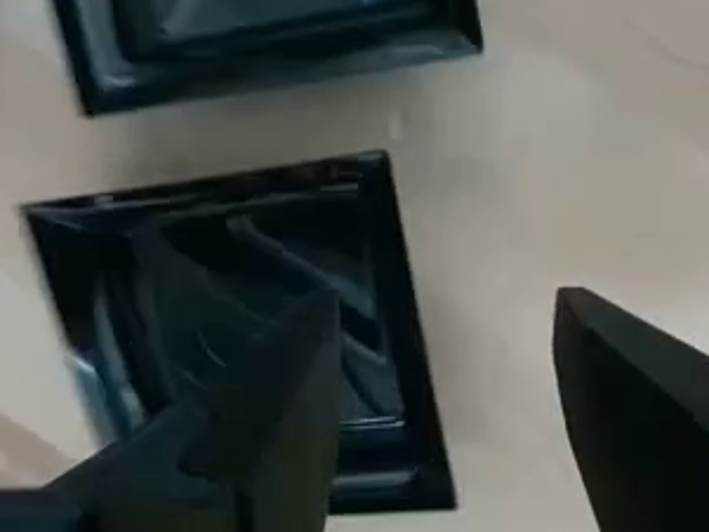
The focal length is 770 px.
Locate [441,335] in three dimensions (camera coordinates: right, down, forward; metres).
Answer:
(0.015, 0.012, 0.136)

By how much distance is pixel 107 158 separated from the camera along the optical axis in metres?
0.137

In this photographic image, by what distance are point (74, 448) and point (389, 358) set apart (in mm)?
76

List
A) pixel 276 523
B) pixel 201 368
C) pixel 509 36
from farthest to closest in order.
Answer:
1. pixel 201 368
2. pixel 509 36
3. pixel 276 523

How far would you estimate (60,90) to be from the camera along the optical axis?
0.134 meters

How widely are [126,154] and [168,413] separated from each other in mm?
76

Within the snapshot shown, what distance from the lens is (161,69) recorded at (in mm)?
117

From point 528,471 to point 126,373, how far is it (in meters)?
0.075

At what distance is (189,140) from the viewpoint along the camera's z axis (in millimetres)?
132

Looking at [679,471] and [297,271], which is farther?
[297,271]

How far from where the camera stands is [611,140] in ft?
0.382

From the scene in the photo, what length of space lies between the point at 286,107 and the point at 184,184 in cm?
2.1

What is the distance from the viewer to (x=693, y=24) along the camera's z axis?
0.352 feet

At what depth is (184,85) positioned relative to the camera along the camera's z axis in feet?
0.383

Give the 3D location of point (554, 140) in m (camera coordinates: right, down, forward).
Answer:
(0.032, -0.020, 0.118)

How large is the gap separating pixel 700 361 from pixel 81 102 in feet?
0.315

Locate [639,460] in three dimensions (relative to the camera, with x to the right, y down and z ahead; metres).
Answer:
(0.030, 0.020, 0.082)

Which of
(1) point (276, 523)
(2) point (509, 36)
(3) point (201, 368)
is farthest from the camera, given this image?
(3) point (201, 368)

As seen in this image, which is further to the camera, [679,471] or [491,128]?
[491,128]

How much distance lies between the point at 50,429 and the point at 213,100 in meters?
0.081

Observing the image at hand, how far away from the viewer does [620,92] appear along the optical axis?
0.113 meters

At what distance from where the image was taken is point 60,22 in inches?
4.65

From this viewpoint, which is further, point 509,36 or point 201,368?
point 201,368
